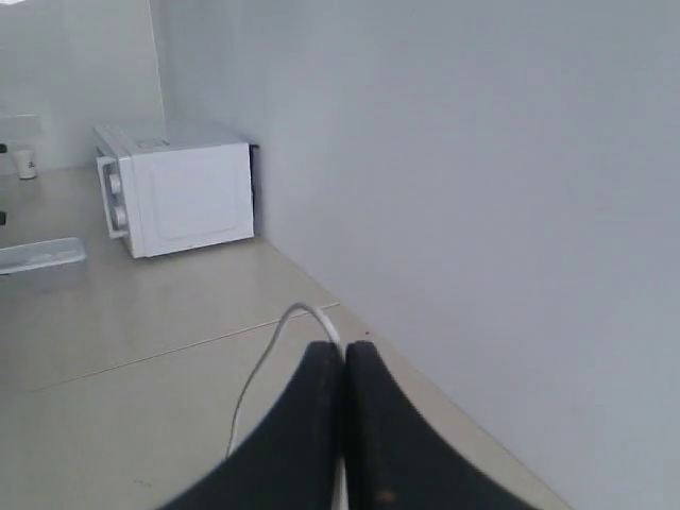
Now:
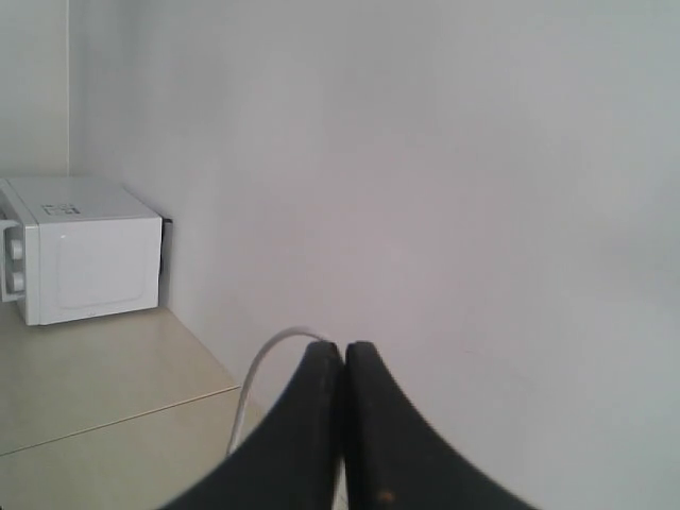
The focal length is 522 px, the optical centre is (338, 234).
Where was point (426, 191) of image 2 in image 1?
[539, 15]
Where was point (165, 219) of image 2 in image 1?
[251, 145]
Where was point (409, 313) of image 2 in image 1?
[525, 180]
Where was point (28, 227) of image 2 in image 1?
[121, 160]
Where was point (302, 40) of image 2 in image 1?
out of view
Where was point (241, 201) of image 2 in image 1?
[322, 102]
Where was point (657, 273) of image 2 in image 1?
out of view
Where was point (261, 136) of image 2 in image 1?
[337, 19]
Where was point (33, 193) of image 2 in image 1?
[127, 134]
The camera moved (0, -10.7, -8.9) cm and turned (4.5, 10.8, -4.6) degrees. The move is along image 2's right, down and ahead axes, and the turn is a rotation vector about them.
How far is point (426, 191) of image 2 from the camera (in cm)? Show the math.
Match in image 1: (539, 15)
Lens distortion: small
With the camera's turn undone = (539, 15) rotated by (-4.5, -10.8, 4.6) degrees = (442, 84)
Parallax in y = 84 - 191 = -107 px
Pixels from centre = 84 - 234 = -150 px
Depth = (focal length * move down - pixels from centre * move ahead) / parallax = (522 * (-10.7) - (-150) * (-8.9)) / (-107) = (-5585.4 - 1335) / (-107) = -6920.4 / (-107) = 64.7 cm
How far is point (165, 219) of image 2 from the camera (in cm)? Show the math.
Match in image 1: (251, 145)
Lens distortion: small
With the camera's turn undone = (251, 145) rotated by (-4.5, -10.8, 4.6) degrees = (153, 172)
Parallax in y = 172 - 219 = -47 px
Pixels from centre = 172 - 234 = -62 px
Depth = (focal length * move down - pixels from centre * move ahead) / parallax = (522 * (-10.7) - (-62) * (-8.9)) / (-47) = (-5585.4 - 551.8) / (-47) = -6137.2 / (-47) = 130.6 cm
